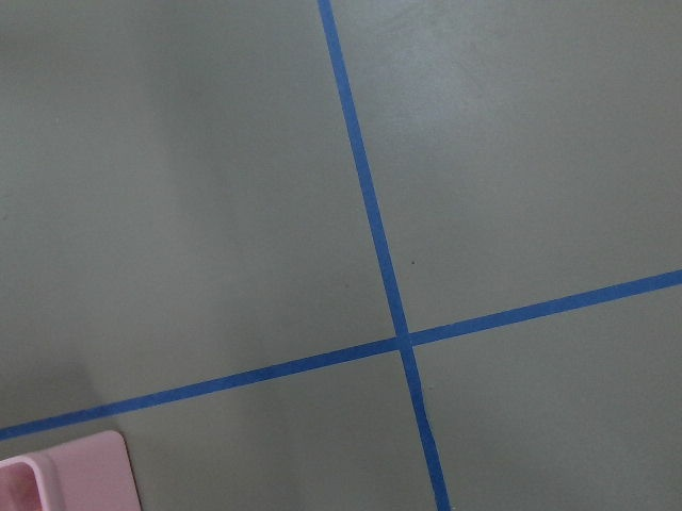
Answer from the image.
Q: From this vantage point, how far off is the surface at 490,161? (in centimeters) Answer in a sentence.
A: Looking through the camera, the surface at 490,161 is about 37.5 cm away.
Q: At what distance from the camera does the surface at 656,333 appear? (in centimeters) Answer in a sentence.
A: Measured from the camera, the surface at 656,333 is 34.8 cm away.
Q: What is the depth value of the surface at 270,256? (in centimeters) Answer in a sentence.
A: The surface at 270,256 appears at a camera distance of 39.9 cm.
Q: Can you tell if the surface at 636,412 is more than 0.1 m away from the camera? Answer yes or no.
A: Yes.
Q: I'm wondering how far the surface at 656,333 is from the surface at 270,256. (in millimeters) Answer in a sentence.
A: The 3D distance between the surface at 270,256 and the surface at 656,333 comes to 292 mm.
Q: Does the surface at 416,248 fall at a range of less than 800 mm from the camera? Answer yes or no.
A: Yes.
